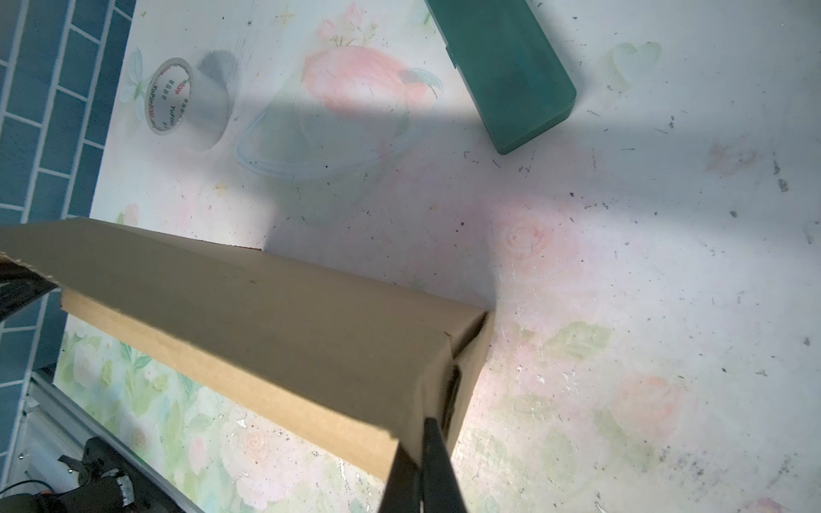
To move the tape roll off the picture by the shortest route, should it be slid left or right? left
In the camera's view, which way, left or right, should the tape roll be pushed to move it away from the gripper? left
